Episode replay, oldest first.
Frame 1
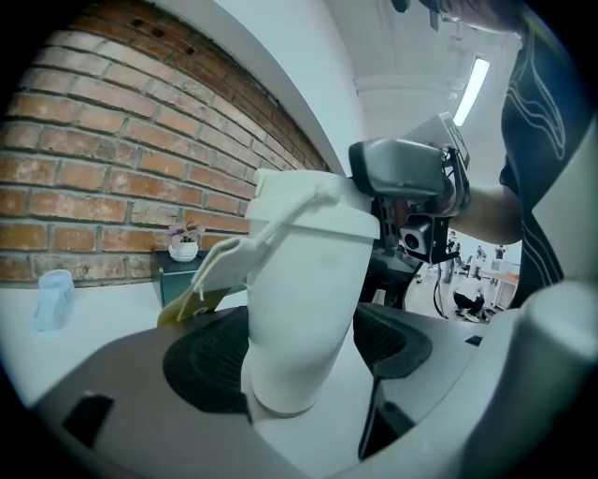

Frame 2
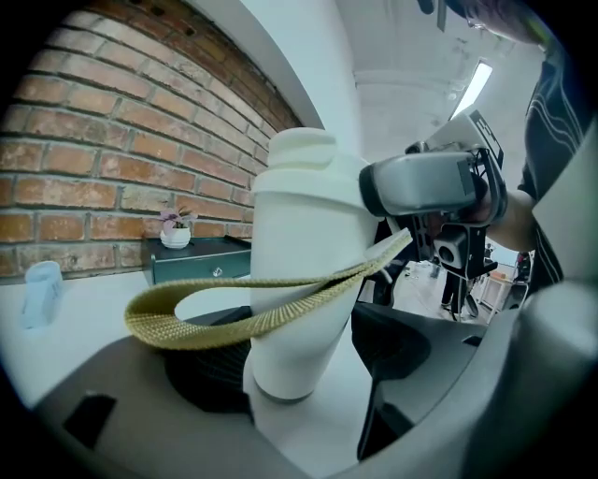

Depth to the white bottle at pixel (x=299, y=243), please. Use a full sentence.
The estimated depth of the white bottle at pixel (x=299, y=243) from the camera is 58 mm.
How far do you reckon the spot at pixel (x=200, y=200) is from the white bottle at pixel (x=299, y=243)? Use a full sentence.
The vector from the spot at pixel (x=200, y=200) to the white bottle at pixel (x=299, y=243) has a length of 391 mm.
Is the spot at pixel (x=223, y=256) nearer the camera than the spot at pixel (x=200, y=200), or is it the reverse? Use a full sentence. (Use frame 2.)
In the comparison between the spot at pixel (x=223, y=256) and the spot at pixel (x=200, y=200), the closer to the camera is the spot at pixel (x=223, y=256).
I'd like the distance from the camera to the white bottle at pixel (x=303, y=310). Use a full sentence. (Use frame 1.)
Judging by eye, the white bottle at pixel (x=303, y=310) is 60 mm from the camera.
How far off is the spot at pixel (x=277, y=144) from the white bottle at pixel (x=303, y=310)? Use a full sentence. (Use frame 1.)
The estimated distance from the spot at pixel (x=277, y=144) to the white bottle at pixel (x=303, y=310) is 646 mm.
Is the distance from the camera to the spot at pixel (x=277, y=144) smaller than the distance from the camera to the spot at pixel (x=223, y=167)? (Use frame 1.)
No.
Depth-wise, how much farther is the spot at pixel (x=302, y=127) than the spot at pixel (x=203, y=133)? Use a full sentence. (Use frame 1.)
The extra depth of the spot at pixel (x=302, y=127) over the spot at pixel (x=203, y=133) is 306 mm.
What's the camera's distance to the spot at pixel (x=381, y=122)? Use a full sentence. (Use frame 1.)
The distance between the camera and the spot at pixel (x=381, y=122) comes out to 1876 mm.
